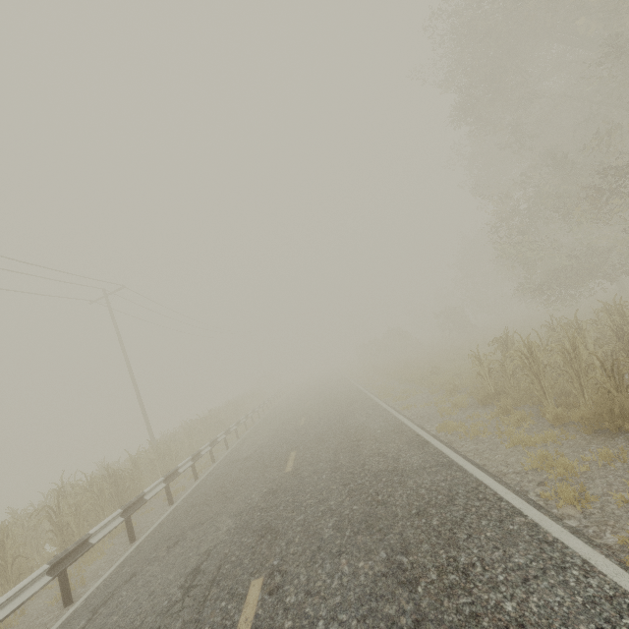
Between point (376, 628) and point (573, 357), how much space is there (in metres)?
6.72

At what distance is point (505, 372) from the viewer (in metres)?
8.70

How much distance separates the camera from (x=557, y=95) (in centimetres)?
1337

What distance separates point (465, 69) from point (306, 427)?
17.8 m

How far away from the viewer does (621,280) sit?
2098cm

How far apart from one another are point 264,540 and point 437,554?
9.47ft

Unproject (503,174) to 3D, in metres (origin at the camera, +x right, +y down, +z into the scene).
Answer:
(13.99, -10.35, 23.25)

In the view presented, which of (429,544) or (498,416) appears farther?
(498,416)

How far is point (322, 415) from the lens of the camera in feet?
48.3

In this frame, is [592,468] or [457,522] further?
[592,468]

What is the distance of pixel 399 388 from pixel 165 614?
13805 millimetres

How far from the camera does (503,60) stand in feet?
44.6

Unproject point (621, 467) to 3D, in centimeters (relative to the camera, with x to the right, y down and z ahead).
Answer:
(433, 216, 444)

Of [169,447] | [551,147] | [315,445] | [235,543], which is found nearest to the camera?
[235,543]

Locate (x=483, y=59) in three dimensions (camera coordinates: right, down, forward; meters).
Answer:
(7.75, -11.72, 14.45)

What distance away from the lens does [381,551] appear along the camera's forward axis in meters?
3.98

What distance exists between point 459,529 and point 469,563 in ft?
2.03

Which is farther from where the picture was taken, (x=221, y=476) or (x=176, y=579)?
(x=221, y=476)

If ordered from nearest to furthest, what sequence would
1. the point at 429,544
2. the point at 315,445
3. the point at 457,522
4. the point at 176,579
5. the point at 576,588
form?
the point at 576,588 → the point at 429,544 → the point at 457,522 → the point at 176,579 → the point at 315,445

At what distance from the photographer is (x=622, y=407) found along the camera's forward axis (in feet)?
17.3

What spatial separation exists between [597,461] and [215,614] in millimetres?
5740
